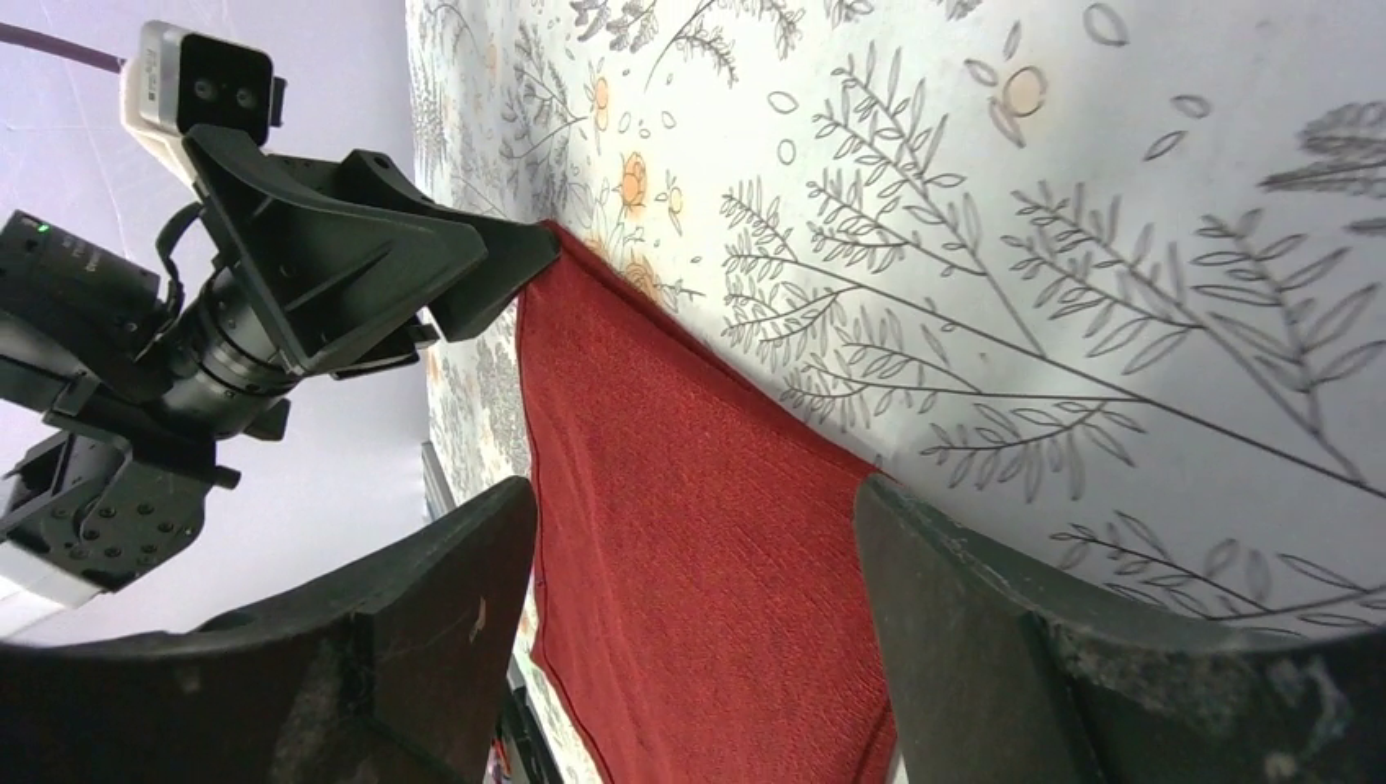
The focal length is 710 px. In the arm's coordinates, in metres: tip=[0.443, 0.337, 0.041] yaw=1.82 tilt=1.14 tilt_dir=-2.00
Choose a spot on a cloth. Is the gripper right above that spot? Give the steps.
Cloth: at (710, 660)
Going straight down, the gripper lands at: (822, 458)
Gap right in the picture ≈ -0.049 m
Gap up in the picture ≈ -0.084 m
Picture right, in the arm's axes = (cos(yaw), sin(yaw)) = (cos(1.82), sin(1.82)) = (-0.247, 0.969)
Picture up, in the arm's axes = (-sin(yaw), cos(yaw)) = (-0.969, -0.247)
Move = gap right × picture right + gap up × picture up = -0.049 × (-0.247, 0.969) + (-0.084) × (-0.969, -0.247) = (0.093, -0.027) m
New position = tip + move = (0.443, 0.337) + (0.093, -0.027) = (0.536, 0.310) m
Length of the move = √(0.093² + (-0.027)²) = 0.097 m
Lined up (within 0.02 m)? 0.097 ≥ 0.02, so no
